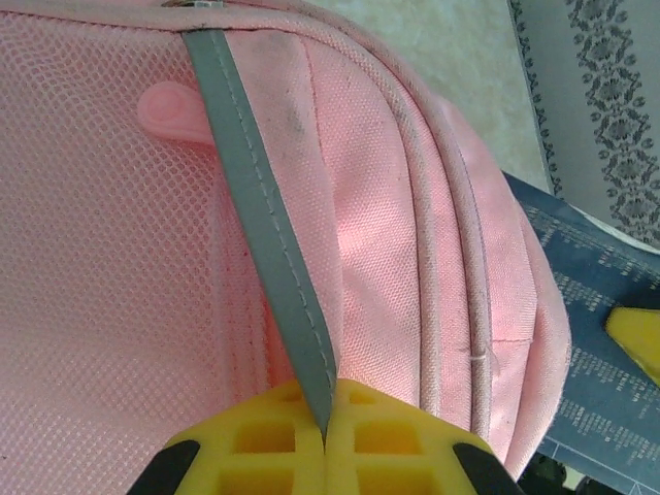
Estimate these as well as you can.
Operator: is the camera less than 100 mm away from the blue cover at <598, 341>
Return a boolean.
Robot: false
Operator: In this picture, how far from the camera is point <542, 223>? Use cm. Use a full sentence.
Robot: From the lens, point <542, 223> is about 21.3 cm away.
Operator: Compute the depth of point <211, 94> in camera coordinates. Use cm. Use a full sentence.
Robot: Measured from the camera, point <211, 94> is 8.9 cm away.
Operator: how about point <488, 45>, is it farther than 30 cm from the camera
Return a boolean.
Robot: true
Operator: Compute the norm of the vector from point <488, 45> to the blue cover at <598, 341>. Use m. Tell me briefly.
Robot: Straight-line distance, point <488, 45> to the blue cover at <598, 341>: 0.488 m.
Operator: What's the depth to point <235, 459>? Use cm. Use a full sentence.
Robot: The distance between the lens and point <235, 459> is 6.0 cm.
